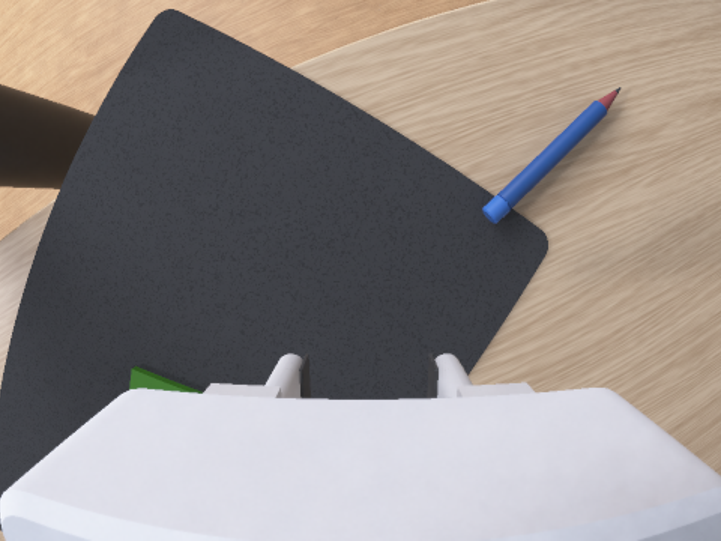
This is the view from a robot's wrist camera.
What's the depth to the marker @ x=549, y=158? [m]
0.234 m

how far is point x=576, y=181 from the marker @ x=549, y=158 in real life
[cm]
3.2 cm

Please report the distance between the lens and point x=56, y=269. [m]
0.253 m

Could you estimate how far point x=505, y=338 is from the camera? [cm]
26.2 cm

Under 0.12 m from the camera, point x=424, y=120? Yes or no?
no

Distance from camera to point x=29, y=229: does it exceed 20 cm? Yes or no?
yes

